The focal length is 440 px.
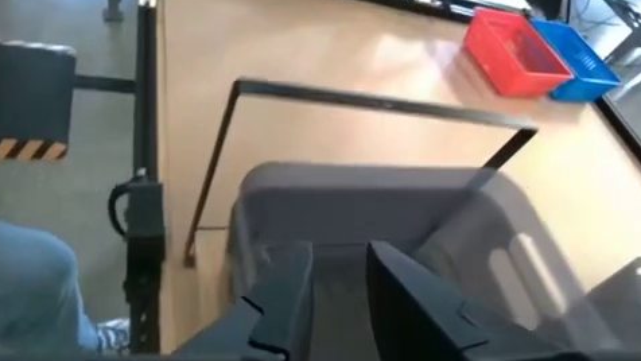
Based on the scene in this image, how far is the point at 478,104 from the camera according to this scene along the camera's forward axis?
0.643 meters

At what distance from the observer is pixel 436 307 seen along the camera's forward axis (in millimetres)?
72

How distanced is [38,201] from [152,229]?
1131 millimetres

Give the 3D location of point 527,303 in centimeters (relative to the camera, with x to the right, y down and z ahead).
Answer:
(13.3, 8.0, 28.1)

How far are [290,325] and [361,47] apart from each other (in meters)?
0.600

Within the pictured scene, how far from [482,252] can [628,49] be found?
389.7cm

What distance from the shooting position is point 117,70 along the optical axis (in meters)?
1.577

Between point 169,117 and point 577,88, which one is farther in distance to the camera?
point 577,88

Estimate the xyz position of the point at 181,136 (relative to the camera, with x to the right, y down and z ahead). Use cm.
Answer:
(-13.4, -4.2, 41.8)

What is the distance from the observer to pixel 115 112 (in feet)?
4.834

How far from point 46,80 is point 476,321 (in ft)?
5.527

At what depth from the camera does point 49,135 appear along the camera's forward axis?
1.309 meters

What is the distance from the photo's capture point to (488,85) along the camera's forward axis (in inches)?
26.97

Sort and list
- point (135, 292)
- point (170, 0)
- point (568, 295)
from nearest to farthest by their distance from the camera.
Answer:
point (568, 295)
point (135, 292)
point (170, 0)

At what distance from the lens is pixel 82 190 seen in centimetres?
126.5

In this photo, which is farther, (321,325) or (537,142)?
(537,142)

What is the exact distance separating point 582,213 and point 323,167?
0.468 meters

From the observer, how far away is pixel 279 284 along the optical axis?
78mm

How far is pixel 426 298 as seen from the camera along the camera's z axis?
0.075 meters

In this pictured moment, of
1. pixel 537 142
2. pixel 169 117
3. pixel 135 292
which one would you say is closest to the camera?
pixel 135 292

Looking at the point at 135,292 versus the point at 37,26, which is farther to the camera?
the point at 37,26

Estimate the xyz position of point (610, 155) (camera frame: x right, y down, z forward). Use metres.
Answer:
(0.453, -0.039, 0.689)

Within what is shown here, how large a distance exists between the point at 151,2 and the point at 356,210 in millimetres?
399
